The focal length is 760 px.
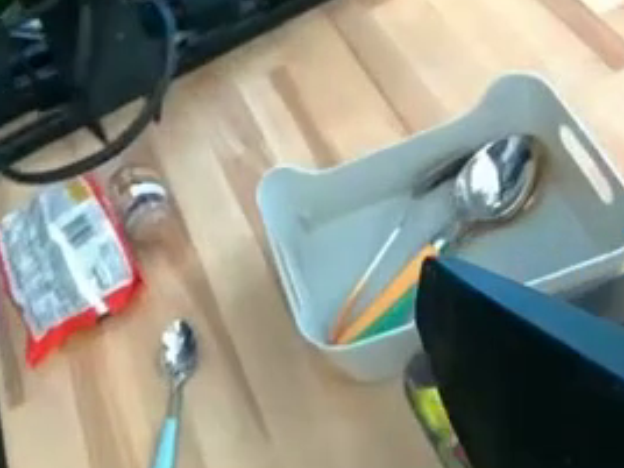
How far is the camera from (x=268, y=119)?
636 mm

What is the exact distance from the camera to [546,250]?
0.527 meters

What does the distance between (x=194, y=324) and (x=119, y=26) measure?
0.237 m

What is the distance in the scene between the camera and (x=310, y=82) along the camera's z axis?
2.124ft

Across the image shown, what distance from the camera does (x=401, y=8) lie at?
0.666m

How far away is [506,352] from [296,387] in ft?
1.428

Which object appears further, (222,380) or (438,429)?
(222,380)

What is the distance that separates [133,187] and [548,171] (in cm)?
31.1

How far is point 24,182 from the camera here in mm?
655

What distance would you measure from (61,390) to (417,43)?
396 millimetres

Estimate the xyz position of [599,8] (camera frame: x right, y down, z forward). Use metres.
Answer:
(0.214, -0.174, 0.621)

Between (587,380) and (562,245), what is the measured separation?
46.4 cm

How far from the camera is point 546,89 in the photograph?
0.494 meters

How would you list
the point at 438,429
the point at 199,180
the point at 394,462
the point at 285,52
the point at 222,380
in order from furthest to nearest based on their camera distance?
1. the point at 285,52
2. the point at 199,180
3. the point at 222,380
4. the point at 394,462
5. the point at 438,429

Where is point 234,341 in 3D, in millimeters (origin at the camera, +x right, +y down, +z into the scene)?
(-57, 75, 544)

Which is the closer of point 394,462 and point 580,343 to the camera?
point 580,343

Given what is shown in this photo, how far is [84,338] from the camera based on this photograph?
1.869 feet

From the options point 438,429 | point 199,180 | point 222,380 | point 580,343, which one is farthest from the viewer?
point 199,180

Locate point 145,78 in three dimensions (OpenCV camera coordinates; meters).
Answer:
(-0.093, -0.087, 0.411)

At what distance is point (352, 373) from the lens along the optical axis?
1.610 feet

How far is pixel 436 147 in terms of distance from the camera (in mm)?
542

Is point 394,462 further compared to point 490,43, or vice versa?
point 490,43

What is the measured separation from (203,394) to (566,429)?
464 millimetres
